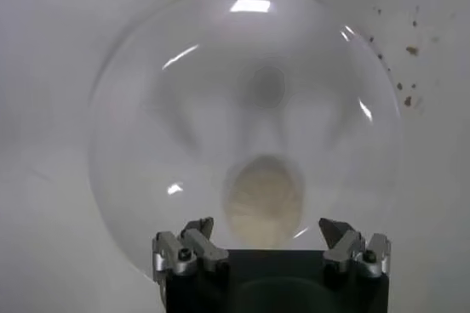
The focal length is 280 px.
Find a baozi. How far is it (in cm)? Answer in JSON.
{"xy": [265, 201], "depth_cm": 30.3}
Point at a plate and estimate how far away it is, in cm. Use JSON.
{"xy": [149, 128], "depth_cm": 27.2}
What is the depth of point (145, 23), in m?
0.246
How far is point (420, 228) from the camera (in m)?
0.335
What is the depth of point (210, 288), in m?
0.134
